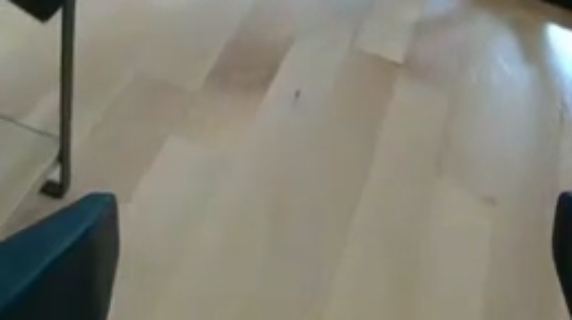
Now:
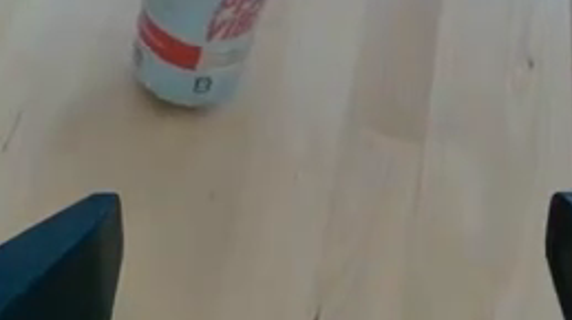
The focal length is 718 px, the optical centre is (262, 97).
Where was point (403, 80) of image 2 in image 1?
[528, 316]
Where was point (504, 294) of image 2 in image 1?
out of view
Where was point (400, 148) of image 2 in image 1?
out of view
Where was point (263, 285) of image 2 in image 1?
out of view
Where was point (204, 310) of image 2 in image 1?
out of view
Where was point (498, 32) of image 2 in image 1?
out of view
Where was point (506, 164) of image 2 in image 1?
out of view
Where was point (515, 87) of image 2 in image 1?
out of view
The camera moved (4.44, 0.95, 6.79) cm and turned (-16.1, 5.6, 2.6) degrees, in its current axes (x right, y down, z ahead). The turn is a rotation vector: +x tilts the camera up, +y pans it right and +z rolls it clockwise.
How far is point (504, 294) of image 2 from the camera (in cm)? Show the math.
Same point in image 1: out of view, so can't triangulate
Estimated depth ≈ 36.7 cm
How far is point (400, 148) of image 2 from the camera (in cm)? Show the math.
Same point in image 1: out of view, so can't triangulate
Estimated depth ≈ 39.7 cm
